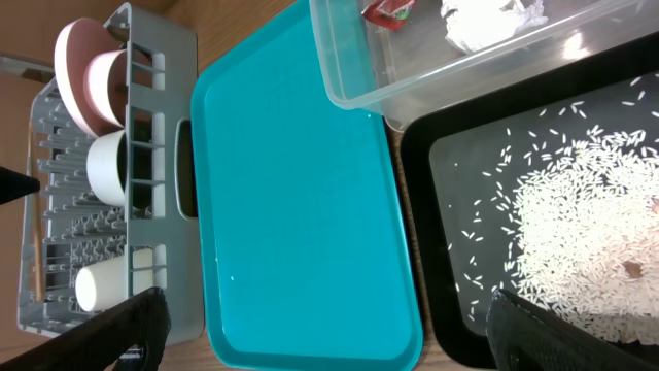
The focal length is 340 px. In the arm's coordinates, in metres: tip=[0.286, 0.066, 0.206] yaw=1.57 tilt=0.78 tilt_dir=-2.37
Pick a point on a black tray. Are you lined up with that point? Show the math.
Black tray: pixel (422, 155)
Going straight down, the gripper lands at: (477, 250)
Error right in the picture ≈ -0.041 m
Error up in the picture ≈ 0.081 m
Picture right, in the arm's axes = (cos(yaw), sin(yaw)) = (cos(1.57), sin(1.57)) = (0.001, 1.000)
Picture up, in the arm's axes = (-sin(yaw), cos(yaw)) = (-1.000, 0.001)
Move = error right × picture right + error up × picture up = -0.041 × (0.001, 1.000) + 0.081 × (-1.000, 0.001) = (-0.081, -0.041) m
Goal = tip + move = (0.286, 0.066) + (-0.081, -0.041) = (0.205, 0.025) m
Distance to move = √((-0.081)² + (-0.041)²) = 0.091 m
Lined up (within 0.02 m)? 0.091 ≥ 0.02, so no
